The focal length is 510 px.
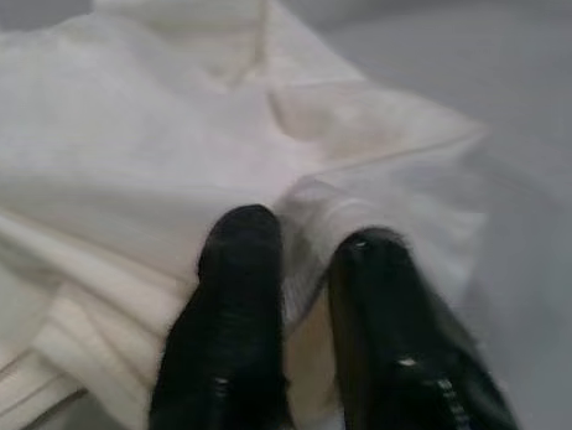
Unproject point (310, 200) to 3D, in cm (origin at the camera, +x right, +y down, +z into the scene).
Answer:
(0.5, -0.3, 10.3)

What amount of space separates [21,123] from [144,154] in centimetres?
4.2

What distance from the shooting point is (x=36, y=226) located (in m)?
0.13

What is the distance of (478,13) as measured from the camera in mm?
243

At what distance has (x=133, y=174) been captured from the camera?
130mm

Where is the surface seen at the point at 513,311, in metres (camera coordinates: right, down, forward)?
(0.064, 0.027, 0.145)

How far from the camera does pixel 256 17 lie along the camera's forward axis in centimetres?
21.7

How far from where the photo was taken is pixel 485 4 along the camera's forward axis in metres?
0.25

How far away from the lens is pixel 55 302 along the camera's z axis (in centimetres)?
13.4

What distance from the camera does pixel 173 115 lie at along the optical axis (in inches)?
6.11

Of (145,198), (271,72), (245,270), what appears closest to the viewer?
(245,270)

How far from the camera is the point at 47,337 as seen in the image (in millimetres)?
134

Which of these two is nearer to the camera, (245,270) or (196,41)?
(245,270)

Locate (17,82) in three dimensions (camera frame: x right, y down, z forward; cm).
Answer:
(-8.6, -4.3, 15.4)

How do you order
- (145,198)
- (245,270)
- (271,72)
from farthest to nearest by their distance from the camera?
(271,72), (145,198), (245,270)

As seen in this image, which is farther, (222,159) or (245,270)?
(222,159)

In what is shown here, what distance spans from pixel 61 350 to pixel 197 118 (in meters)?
0.08

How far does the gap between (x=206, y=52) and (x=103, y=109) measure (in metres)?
0.08

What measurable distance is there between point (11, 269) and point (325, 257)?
108mm

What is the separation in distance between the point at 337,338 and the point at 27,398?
10.6 cm

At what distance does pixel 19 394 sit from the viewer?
0.14m

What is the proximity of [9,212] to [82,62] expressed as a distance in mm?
54

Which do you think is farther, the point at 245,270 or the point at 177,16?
the point at 177,16
